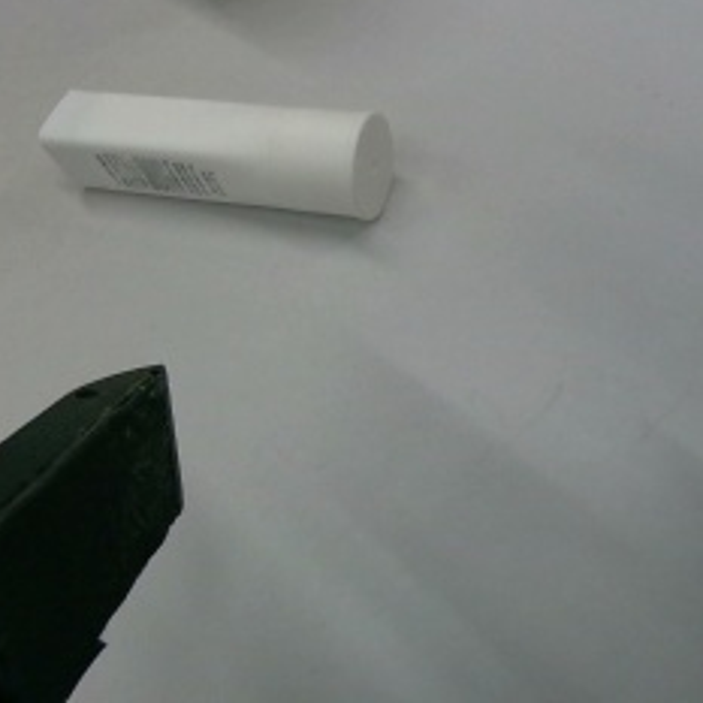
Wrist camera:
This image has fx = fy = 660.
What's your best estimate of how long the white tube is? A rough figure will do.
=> approx. 4 inches
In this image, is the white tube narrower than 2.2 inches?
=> yes
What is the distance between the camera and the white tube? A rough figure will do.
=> approx. 6 inches
